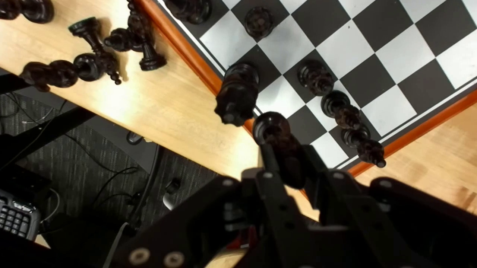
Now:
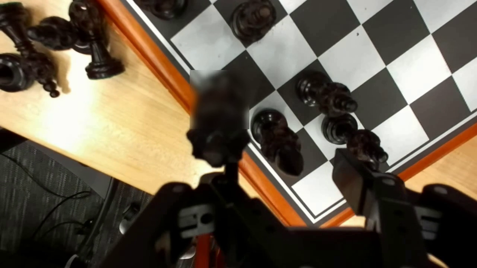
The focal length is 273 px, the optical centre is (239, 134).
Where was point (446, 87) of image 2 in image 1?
[431, 68]
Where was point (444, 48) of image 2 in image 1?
[427, 35]
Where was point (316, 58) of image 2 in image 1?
[314, 48]
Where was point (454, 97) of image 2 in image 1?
[438, 77]
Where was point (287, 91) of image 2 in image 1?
[290, 76]
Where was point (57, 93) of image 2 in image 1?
[120, 82]
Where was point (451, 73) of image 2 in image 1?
[435, 56]
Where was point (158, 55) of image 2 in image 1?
[191, 50]
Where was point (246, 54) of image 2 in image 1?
[257, 47]
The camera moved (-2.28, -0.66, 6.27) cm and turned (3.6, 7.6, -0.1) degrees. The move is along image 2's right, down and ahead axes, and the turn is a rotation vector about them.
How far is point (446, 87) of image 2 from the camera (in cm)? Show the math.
In image 1: (431, 68)
Lens distortion: small
Corrected for the turn = (431, 68) rotated by (-3.6, -7.6, 0.1) degrees = (379, 91)
Disparity in x = 379 − 446 = -67 px
Pixels from centre = 379 − 239 = 140 px
Depth = (focal length × move right − pixels from centre × move ahead) ÷ disparity = (273 × (-2.28) − 140 × 6.27) ÷ (-67) = (-622.44 − 877.8) ÷ (-67) = -1500.24 ÷ (-67) = 22.4 cm
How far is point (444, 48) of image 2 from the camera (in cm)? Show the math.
In image 1: (427, 35)
Lens distortion: small
Corrected for the turn = (427, 35) rotated by (-3.6, -7.6, 0.1) degrees = (375, 61)
Disparity in x = 375 − 444 = -69 px
Pixels from centre = 375 − 239 = 136 px
Depth = (focal length × move right − pixels from centre × move ahead) ÷ disparity = (273 × (-2.28) − 136 × 6.27) ÷ (-69) = (-622.44 − 852.72) ÷ (-69) = -1475.16 ÷ (-69) = 21.4 cm
